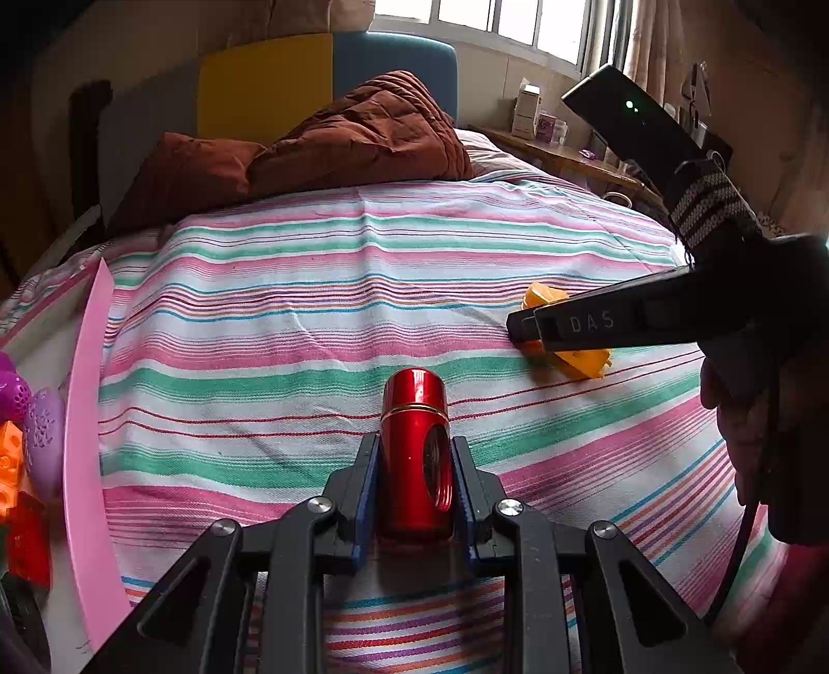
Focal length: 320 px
The real width of the shiny red metal cylinder located at <415, 446> is roughly 2.4 centimetres.
The vector from the brown quilt located at <353, 140> to the shiny red metal cylinder located at <415, 446> has a length of 35.1 centimetres.
